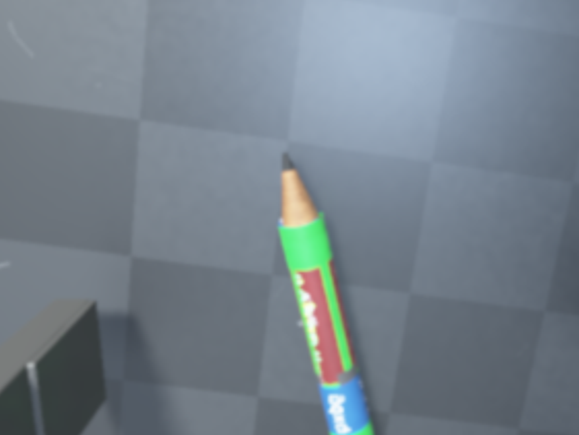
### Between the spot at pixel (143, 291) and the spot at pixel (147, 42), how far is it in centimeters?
Around 5.7 cm.

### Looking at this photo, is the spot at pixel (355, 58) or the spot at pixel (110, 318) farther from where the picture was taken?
The spot at pixel (110, 318).

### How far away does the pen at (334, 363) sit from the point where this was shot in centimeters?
Around 15.2 cm.

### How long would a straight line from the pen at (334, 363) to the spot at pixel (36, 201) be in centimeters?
Around 7.4 cm.

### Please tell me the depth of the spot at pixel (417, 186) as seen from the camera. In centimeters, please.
Around 14.5 cm.

